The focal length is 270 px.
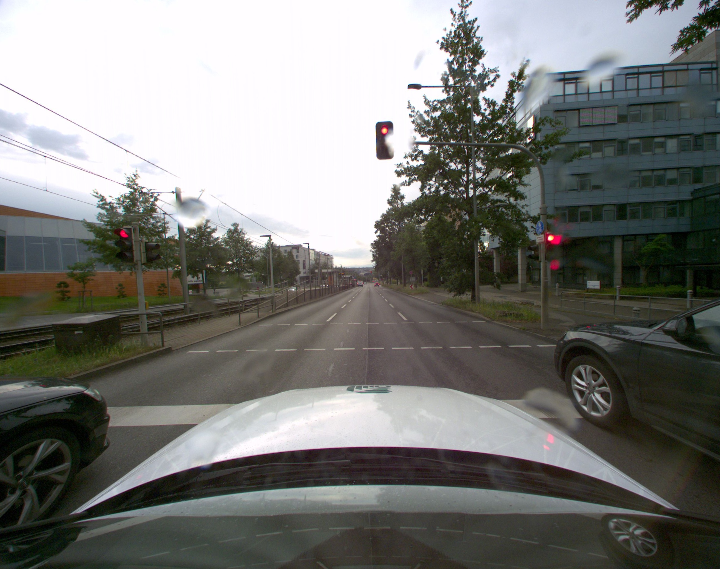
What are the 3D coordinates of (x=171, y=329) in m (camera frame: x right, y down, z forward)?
(-7.56, 1.80, 10.54)

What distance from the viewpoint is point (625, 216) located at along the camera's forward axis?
1131 inches

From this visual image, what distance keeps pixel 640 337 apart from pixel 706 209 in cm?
4123

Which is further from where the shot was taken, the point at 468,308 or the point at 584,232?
the point at 584,232

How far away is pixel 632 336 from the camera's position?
2.45 metres

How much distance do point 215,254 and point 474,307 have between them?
40.5m

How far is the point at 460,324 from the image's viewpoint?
973cm

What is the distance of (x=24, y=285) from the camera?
3346 cm

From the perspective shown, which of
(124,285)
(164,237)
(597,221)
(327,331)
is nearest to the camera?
(327,331)

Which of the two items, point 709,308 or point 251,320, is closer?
point 709,308

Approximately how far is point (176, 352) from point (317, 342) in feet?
10.9

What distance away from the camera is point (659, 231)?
94.3ft

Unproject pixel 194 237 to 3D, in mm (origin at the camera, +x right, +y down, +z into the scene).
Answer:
(-25058, -6606, 39649)

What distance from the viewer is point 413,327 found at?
929 centimetres

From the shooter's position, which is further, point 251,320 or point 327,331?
point 251,320

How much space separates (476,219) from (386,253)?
3599 centimetres

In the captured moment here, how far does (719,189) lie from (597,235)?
1014 cm

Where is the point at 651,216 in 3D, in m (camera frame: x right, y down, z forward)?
(32.06, -7.32, 30.17)

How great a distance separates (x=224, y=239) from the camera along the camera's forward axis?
52362mm

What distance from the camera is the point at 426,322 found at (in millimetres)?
10420

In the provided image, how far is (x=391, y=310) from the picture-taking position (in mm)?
15177

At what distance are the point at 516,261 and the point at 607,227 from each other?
78.5 ft

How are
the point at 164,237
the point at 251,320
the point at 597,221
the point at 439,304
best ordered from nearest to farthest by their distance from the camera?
the point at 251,320 < the point at 439,304 < the point at 597,221 < the point at 164,237
